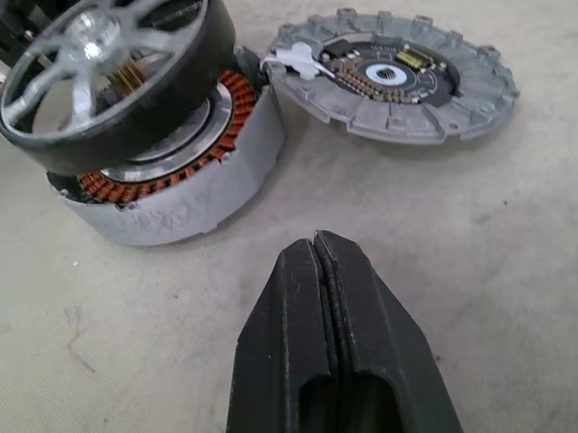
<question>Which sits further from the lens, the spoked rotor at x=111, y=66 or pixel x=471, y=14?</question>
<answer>Pixel x=471, y=14.</answer>
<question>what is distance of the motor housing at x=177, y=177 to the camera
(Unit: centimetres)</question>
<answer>About 12.6 cm.</answer>
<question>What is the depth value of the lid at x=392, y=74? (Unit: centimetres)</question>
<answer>About 14.4 cm.</answer>
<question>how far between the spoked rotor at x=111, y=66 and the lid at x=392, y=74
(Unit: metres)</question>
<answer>About 0.094 m.</answer>
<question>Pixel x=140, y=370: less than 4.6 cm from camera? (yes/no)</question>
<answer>No.</answer>
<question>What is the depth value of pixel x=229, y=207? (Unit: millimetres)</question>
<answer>About 133 mm.</answer>
